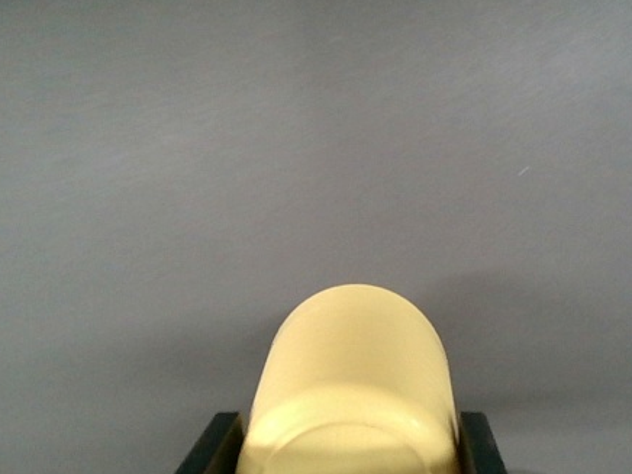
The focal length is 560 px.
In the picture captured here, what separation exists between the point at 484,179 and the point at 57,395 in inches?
10.00

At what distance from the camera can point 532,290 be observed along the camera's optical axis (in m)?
0.263

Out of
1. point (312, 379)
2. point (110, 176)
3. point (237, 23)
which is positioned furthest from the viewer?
point (110, 176)

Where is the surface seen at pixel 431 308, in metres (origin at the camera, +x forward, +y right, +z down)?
(0.273, 0.057, 0.035)

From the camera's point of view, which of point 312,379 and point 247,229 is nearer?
point 312,379

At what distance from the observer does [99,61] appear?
0.957 feet

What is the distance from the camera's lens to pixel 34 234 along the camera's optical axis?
309mm

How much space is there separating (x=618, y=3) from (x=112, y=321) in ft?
0.962

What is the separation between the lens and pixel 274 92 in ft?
0.907

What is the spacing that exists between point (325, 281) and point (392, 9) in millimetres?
134

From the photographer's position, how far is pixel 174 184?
29.1 cm

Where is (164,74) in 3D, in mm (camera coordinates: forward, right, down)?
(286, -74, -80)

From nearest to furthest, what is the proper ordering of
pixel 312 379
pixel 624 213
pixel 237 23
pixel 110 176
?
pixel 312 379
pixel 624 213
pixel 237 23
pixel 110 176

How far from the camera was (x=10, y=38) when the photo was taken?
299 millimetres

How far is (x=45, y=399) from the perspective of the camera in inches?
12.55

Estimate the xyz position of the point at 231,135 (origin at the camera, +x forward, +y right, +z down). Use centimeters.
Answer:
(28.3, -4.1, -5.0)

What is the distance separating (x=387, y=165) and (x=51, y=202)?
0.175 meters

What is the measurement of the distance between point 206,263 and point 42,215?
91 millimetres

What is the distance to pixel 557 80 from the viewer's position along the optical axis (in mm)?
251

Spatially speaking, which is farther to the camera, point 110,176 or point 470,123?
point 110,176

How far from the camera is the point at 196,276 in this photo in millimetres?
295

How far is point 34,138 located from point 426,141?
200mm

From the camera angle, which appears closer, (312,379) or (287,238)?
(312,379)
